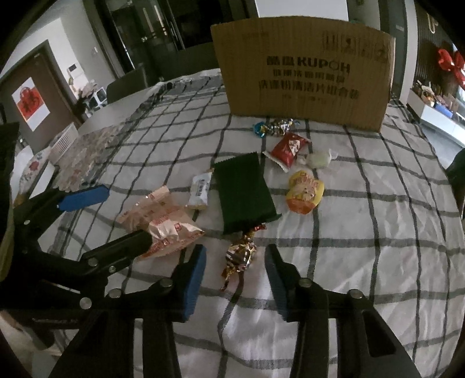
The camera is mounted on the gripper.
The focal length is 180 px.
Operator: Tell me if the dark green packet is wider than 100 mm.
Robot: No.
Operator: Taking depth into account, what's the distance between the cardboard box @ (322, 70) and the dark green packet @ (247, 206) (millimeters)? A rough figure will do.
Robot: 182 mm.
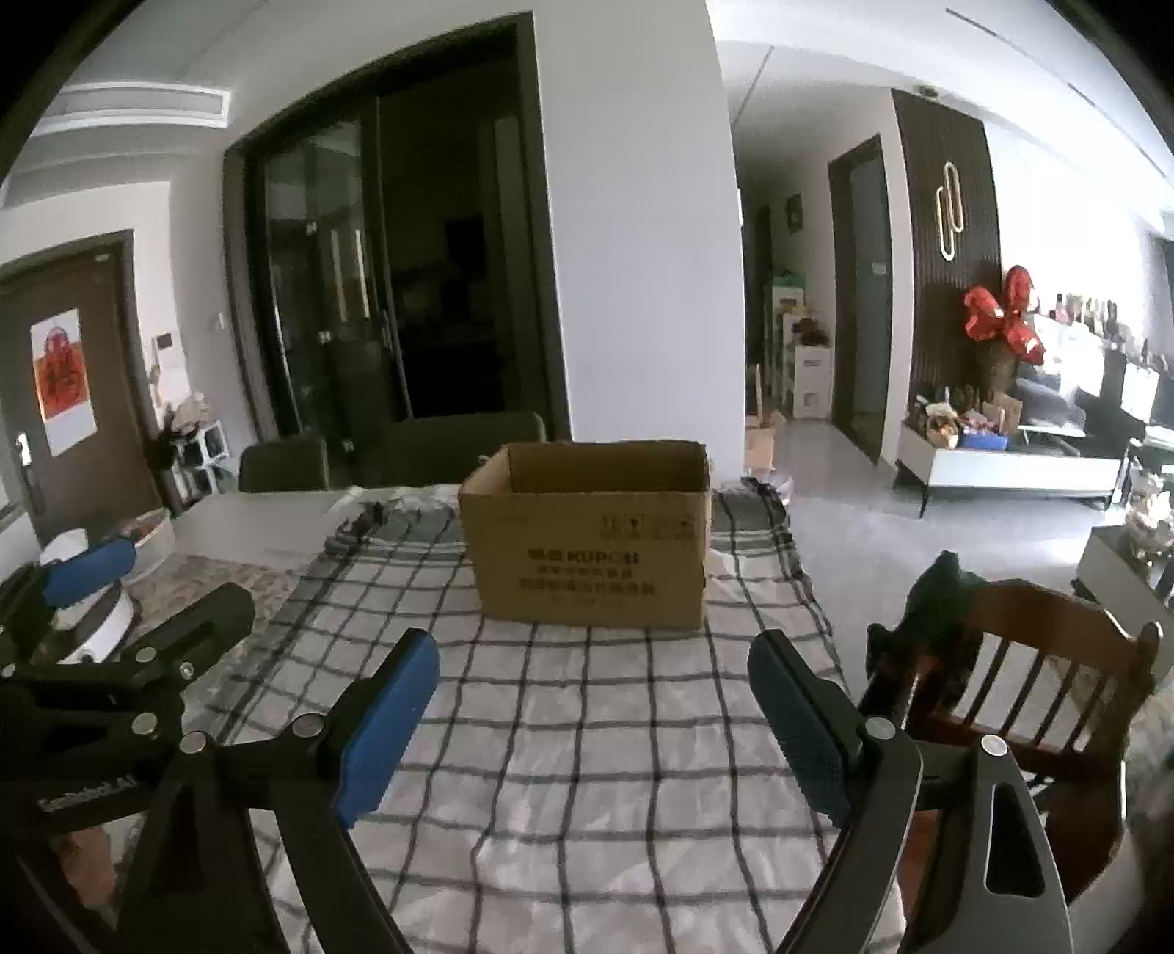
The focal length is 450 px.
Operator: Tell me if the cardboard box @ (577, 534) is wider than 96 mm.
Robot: Yes.
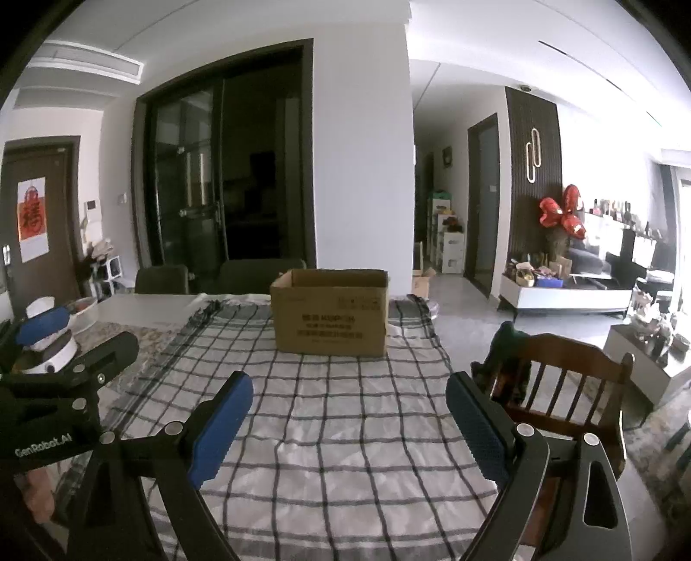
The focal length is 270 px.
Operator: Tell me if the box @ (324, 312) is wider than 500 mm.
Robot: No.
